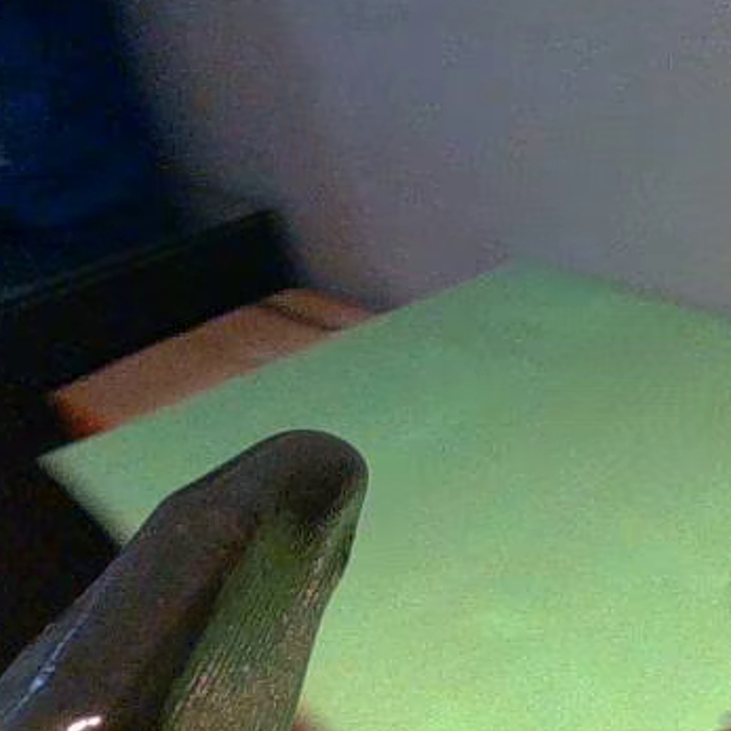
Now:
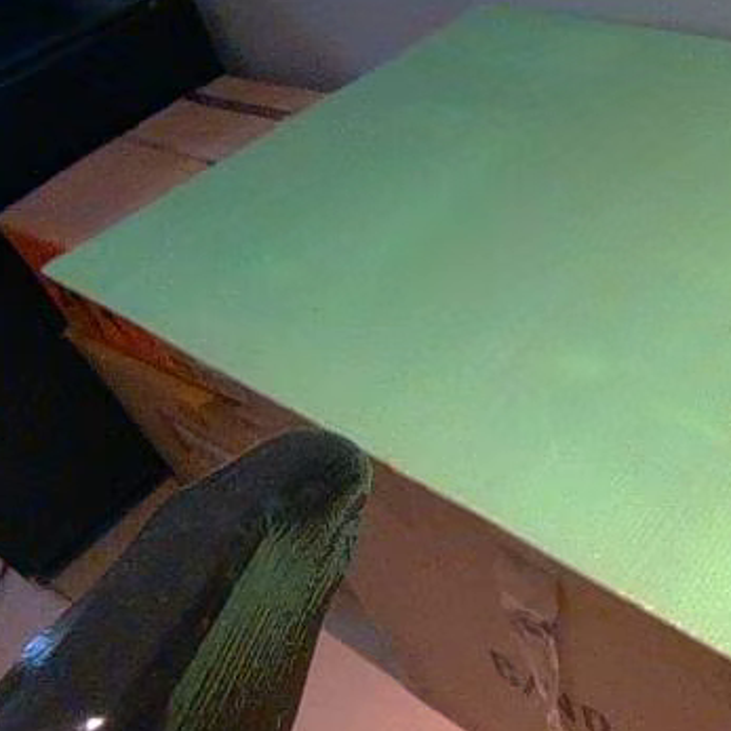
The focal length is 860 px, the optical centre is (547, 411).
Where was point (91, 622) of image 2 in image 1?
on the gripper
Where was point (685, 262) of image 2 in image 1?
[632, 526]
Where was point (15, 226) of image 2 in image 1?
[71, 401]
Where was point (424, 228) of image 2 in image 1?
[401, 460]
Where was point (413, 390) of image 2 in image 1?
[341, 620]
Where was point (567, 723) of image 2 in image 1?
out of view
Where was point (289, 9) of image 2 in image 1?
[355, 241]
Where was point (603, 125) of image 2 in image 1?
[592, 382]
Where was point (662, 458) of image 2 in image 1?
[556, 729]
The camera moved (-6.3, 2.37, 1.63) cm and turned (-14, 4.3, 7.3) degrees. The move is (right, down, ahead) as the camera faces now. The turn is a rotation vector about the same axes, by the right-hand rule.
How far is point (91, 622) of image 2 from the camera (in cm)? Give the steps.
Same point in image 1: it moves with the camera, so can't triangulate
Depth ≈ 6.4 cm
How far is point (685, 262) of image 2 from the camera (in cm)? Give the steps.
Same point in image 1: (632, 526)
Lens distortion: small
Without the rotation = (632, 526) rotated by (14, -4.3, -7.3) degrees = (567, 308)
Shift in x = 567 - 685 = -118 px
Pixels from centre = 567 - 547 = 20 px
Depth = (focal length × move right - pixels from centre × move ahead) / shift = (860 × (-6.3) - 20 × 1.63) / (-118) = (-5418 - 32.6) / (-118) = -5450.6 / (-118) = 46.2 cm
